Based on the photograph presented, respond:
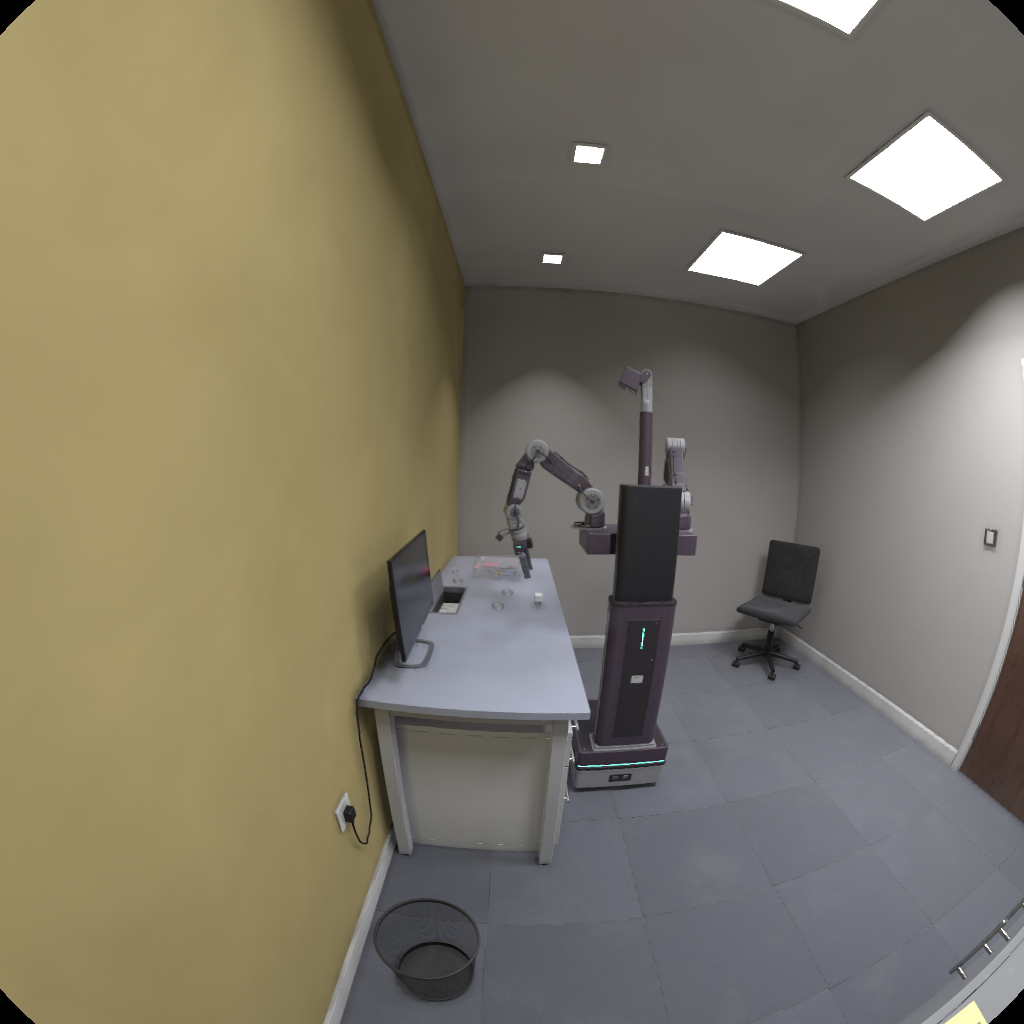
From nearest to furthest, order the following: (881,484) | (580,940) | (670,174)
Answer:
(580,940), (670,174), (881,484)

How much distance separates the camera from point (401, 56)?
0.725 meters

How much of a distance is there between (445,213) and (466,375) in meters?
1.238

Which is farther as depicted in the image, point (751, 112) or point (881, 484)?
point (881, 484)

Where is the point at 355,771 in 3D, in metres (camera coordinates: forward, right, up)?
(0.966, -0.436, -0.723)

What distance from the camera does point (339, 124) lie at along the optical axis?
0.616 m

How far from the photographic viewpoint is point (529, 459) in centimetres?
160.5

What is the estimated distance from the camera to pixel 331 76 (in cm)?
50.2

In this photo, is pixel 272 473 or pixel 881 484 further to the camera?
pixel 881 484

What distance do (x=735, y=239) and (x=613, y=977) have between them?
3164mm

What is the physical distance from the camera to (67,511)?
24.2 cm

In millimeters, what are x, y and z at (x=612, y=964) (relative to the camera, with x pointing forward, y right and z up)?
(689, 293, -1318)

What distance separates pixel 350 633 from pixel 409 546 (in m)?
0.331

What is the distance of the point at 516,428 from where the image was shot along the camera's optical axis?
2924 millimetres

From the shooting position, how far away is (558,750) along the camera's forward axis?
3.485ft

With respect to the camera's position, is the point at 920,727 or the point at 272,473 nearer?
the point at 272,473

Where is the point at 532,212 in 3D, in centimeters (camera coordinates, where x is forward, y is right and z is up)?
(178.4, 10.5, 153.5)

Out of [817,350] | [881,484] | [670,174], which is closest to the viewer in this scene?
[670,174]

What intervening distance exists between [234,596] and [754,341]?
359.5cm

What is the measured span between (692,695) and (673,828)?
3.806 feet

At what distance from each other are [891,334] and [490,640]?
293.1 centimetres

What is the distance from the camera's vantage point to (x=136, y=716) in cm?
30.6

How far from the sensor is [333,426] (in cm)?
89.8
